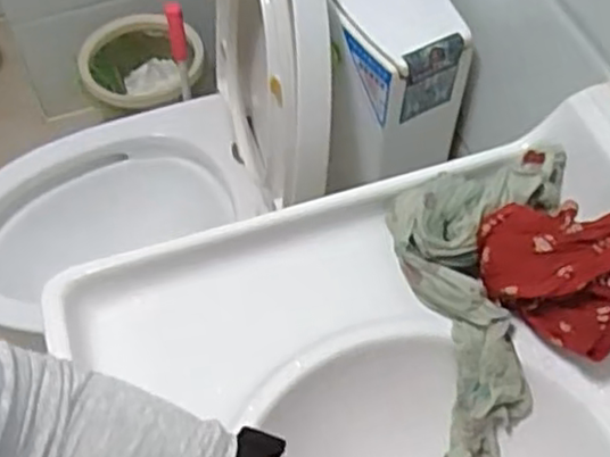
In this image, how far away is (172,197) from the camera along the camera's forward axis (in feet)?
4.075

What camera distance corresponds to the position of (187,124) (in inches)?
47.71

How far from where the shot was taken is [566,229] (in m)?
0.578

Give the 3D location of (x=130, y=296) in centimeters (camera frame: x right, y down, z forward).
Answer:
(-13.8, 5.3, 63.4)

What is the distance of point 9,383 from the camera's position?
309 mm

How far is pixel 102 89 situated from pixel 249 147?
42.7cm

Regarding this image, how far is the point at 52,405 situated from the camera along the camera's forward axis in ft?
1.047

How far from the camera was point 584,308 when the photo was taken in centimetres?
57.7

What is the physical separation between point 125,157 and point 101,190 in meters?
0.065

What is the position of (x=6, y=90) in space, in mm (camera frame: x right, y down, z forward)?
(-644, -299, 1703)

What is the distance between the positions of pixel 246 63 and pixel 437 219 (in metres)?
0.582

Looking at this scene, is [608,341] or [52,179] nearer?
[608,341]

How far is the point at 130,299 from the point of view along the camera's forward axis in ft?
2.082

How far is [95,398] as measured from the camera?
32.9 centimetres

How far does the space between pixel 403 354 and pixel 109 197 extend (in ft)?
2.415

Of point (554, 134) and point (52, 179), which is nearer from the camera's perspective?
point (554, 134)

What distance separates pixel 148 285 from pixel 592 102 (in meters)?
0.396

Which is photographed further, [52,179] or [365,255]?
[52,179]

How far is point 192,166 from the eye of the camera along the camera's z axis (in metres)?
1.229

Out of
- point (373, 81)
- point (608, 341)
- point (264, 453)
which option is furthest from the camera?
point (373, 81)

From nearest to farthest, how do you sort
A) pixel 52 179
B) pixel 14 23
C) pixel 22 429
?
pixel 22 429 → pixel 52 179 → pixel 14 23

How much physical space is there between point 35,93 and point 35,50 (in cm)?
9.3

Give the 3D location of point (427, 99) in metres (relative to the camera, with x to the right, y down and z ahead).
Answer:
(0.134, -0.141, 0.855)
